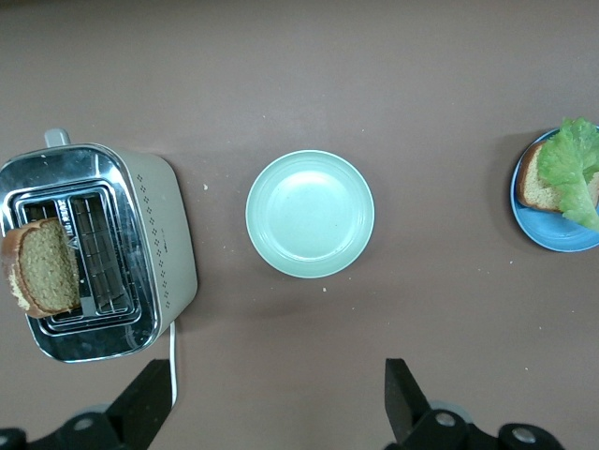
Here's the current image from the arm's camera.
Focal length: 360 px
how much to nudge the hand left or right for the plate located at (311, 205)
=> 2.4 centimeters right.
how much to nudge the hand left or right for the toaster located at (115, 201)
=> 19.6 centimeters left.
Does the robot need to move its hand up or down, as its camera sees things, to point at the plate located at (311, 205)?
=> Up.
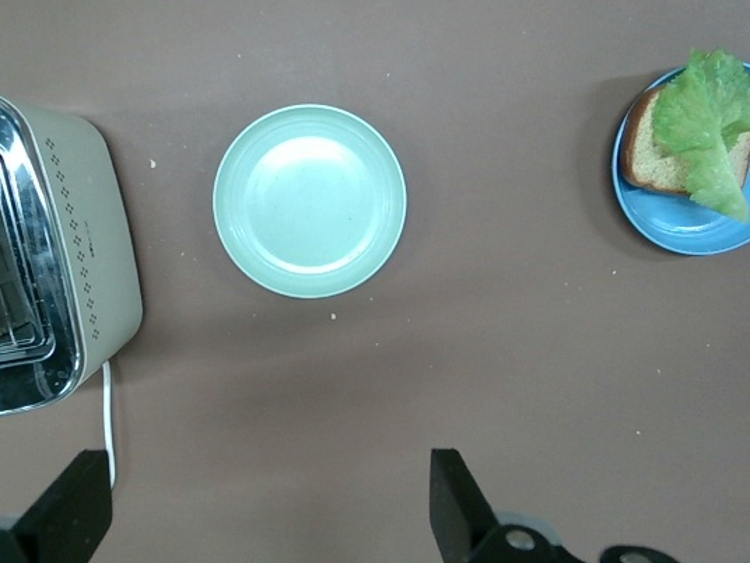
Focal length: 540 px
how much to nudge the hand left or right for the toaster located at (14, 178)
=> 20.5 centimeters left.
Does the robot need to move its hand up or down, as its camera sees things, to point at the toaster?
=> Up.
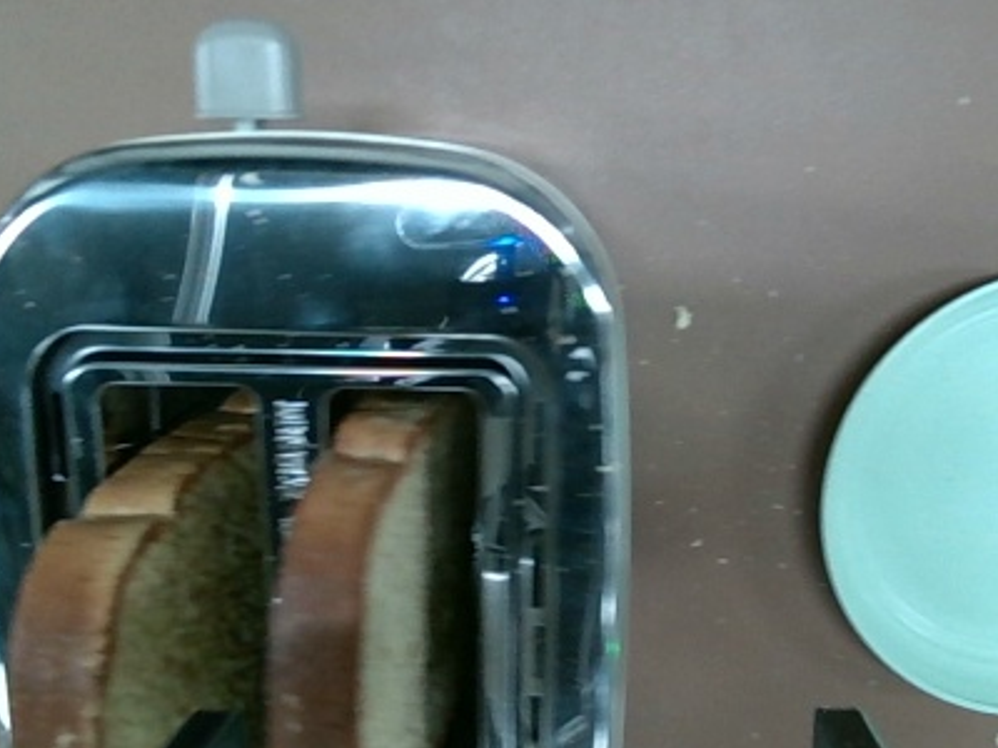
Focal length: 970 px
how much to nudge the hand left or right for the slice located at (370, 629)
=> 3.5 centimeters left.
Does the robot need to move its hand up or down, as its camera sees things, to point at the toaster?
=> Up.
